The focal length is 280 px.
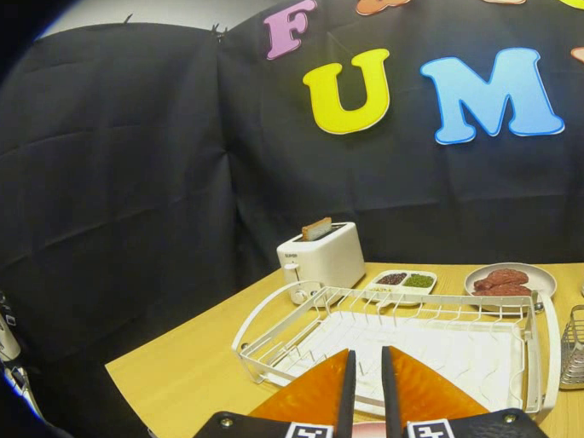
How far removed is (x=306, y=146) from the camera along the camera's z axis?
3.013 ft

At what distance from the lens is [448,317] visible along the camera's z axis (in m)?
0.405

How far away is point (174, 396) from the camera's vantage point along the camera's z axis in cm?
35.8

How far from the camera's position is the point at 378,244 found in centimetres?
81.7

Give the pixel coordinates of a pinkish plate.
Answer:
(368, 434)

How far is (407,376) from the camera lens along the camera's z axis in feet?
0.312

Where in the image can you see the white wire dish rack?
[410, 306]

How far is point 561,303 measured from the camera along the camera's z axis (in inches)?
12.04

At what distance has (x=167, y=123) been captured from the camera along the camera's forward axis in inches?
37.46

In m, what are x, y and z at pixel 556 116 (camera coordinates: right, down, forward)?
(0.622, -0.330, 0.416)

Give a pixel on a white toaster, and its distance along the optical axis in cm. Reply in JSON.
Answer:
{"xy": [322, 257], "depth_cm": 57.6}

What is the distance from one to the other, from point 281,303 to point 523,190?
0.694 m

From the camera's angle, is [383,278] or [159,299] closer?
[383,278]

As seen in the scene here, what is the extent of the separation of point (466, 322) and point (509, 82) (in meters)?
0.699

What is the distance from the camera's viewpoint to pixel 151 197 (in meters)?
0.919

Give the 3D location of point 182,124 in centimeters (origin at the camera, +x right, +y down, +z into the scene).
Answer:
(-45.3, -42.1, 99.4)

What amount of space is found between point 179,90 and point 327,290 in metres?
1.046

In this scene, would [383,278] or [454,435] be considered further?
[383,278]

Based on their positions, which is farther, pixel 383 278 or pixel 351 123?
pixel 351 123

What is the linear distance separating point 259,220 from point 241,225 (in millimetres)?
102
